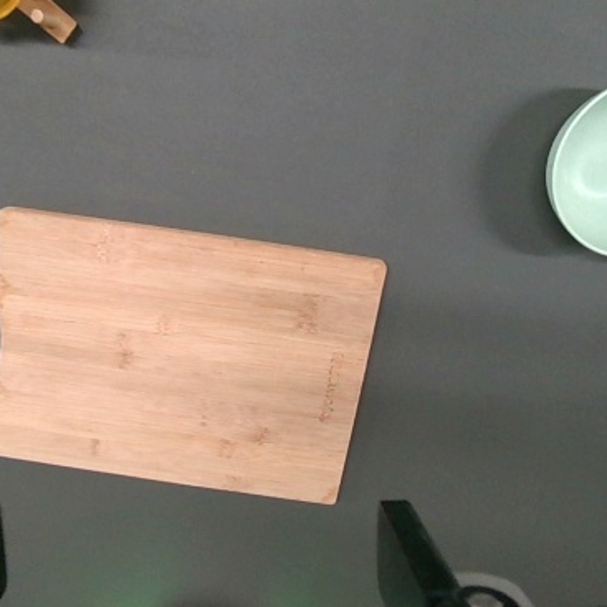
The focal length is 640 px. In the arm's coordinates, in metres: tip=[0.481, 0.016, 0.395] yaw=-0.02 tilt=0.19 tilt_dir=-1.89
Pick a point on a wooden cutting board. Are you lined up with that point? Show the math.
Wooden cutting board: pixel (171, 356)
Where the gripper would land: (247, 251)
Gap right in the picture ~ -0.068 m
Gap up in the picture ~ -0.094 m
Picture right, in the arm's axes = (cos(yaw), sin(yaw)) = (cos(-0.02), sin(-0.02)) = (1.000, -0.020)
Picture up, in the arm's axes = (-sin(yaw), cos(yaw)) = (0.020, 1.000)
Move = gap right * picture right + gap up * picture up = -0.068 * (1.000, -0.020) + (-0.094) * (0.020, 1.000) = (-0.070, -0.093) m
New position = tip + move = (0.481, 0.016) + (-0.070, -0.093) = (0.411, -0.077) m
Length of the move = sqrt((-0.070)**2 + (-0.093)**2) = 0.116 m
Lined up (within 0.02 m)? 0.116 >= 0.02, so no
